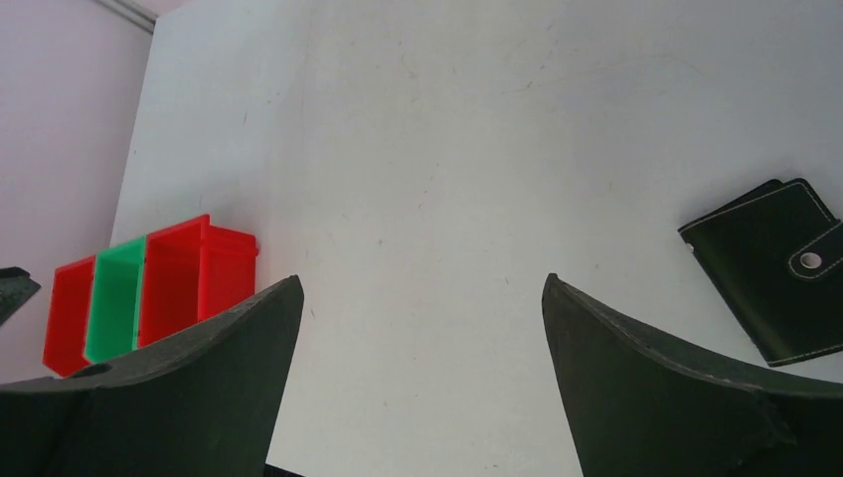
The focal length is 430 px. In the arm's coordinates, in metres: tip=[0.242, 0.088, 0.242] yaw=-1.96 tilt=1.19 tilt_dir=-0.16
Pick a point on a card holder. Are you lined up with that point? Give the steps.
Card holder: pixel (764, 243)
Where the gripper would land if it went straight down: (565, 319)
Offset right in the image ~ 0.134 m
Offset up in the image ~ 0.043 m
Image right, in the arm's axes = (cos(yaw), sin(yaw)) = (cos(-1.96), sin(-1.96)) = (-0.379, -0.925)
Image up, in the arm's axes = (-sin(yaw), cos(yaw)) = (0.925, -0.379)
Move = offset right * image right + offset up * image up = 0.134 * (-0.379, -0.925) + 0.043 * (0.925, -0.379) = (-0.011, -0.140) m
Target = tip + move = (0.242, 0.088) + (-0.011, -0.140) = (0.231, -0.052) m
Distance to move = sqrt((-0.011)**2 + (-0.140)**2) = 0.140 m
Lined up (within 0.02 m)? 0.140 >= 0.02, so no
